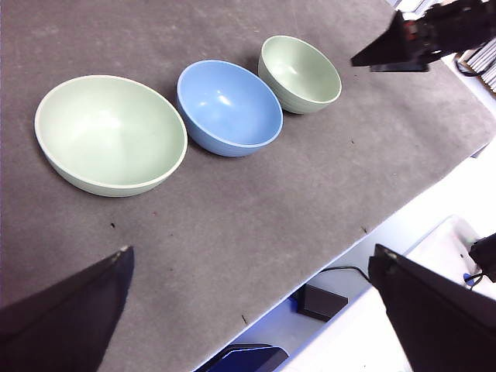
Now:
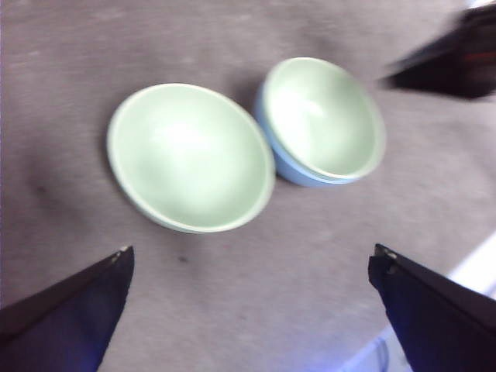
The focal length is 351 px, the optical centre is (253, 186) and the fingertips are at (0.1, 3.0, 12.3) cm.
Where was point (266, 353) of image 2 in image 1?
[193, 297]
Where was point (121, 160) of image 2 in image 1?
[46, 141]
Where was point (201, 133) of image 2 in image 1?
[127, 119]
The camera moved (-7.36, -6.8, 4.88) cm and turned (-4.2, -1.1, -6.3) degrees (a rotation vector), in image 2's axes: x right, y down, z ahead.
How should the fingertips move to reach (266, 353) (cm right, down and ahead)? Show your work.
In image 1: (193, 297)
Lens distortion: small
Without the rotation = (193, 297) rotated by (4.2, 1.1, 6.3) degrees = (191, 262)
Parallax in y = 262 - 353 = -91 px
Pixels from centre = 262 - 186 = 76 px
Depth = (focal length × move down - pixels from centre × move ahead) / parallax = (351 × (-6.8) - 76 × 4.88) / (-91) = (-2386.8 - 370.88) / (-91) = -2757.68 / (-91) = 30.3 cm
Right of the camera = (x - centre x) × depth / focal length = (266 - 253) × 30.3 / 351 = 1.1 cm
Down from the camera = (y - centre y) × depth / focal length = (353 - 186) × 30.3 / 351 = 14.4 cm
From the fingertips = (right, down, depth) - fingertips = (1.1, 14.4, 30.3) - (0.1, 3.0, 12.3) = (1.0, 11.4, 18.0) cm
Between the fingers? no
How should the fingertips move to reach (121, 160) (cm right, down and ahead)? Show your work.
In image 1: (46, 141)
Lens distortion: small
Without the rotation = (46, 141) rotated by (4.2, 1.1, 6.3) degrees = (60, 93)
Parallax in y = 93 - 160 = -67 px
Pixels from centre = 93 - 186 = -93 px
Depth = (focal length × move down - pixels from centre × move ahead) / parallax = (351 × (-6.8) - (-93) × 4.88) / (-67) = (-2386.8 - (-453.84)) / (-67) = -1932.96 / (-67) = 28.9 cm
Right of the camera = (x - centre x) × depth / focal length = (121 - 253) × 28.9 / 351 = -10.9 cm
Down from the camera = (y - centre y) × depth / focal length = (160 - 186) × 28.9 / 351 = -2.1 cm
From the fingertips = (right, down, depth) - fingertips = (-10.9, -2.1, 28.9) - (0.1, 3.0, 12.3) = (-11.0, -5.1, 16.6) cm
Between the fingers? no
